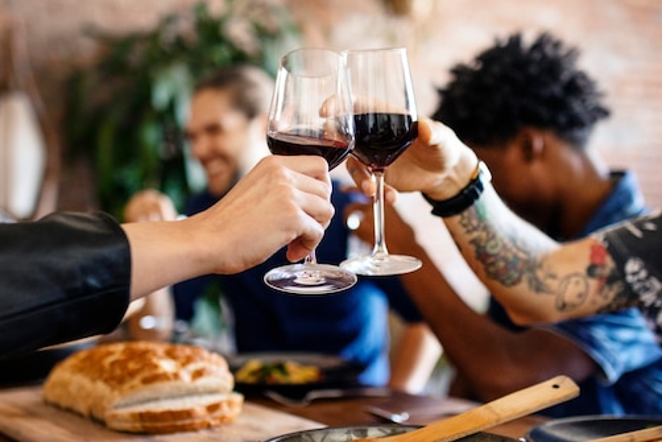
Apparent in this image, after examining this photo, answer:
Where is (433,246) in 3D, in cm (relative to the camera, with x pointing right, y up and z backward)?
(54, -13, -519)

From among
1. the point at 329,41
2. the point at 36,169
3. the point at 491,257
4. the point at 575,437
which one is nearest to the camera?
the point at 575,437

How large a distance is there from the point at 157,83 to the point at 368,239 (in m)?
2.16

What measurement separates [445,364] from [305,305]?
2321mm

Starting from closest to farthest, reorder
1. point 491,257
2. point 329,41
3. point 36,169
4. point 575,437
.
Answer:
point 575,437
point 491,257
point 36,169
point 329,41

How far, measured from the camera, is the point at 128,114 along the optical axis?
13.8 feet

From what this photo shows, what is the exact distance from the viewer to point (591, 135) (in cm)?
238

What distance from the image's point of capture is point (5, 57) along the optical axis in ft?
13.1

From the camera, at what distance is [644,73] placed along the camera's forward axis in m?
6.13

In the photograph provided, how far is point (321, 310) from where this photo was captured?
275 centimetres

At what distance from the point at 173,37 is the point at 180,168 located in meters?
0.64

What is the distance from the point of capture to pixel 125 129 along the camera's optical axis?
4211mm

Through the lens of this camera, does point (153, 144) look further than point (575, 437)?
Yes

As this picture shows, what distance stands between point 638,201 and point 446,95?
0.52m

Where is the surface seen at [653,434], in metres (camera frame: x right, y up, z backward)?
(0.35, -0.23, -1.07)

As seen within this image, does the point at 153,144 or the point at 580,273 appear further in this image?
the point at 153,144

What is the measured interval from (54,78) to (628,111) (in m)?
3.52

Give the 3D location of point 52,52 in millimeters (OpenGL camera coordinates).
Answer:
(-1192, 722, -4206)

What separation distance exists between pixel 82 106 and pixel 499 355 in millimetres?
2614

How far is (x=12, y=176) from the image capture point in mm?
3953

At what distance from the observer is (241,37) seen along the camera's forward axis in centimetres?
471

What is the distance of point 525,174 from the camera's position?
2301 millimetres
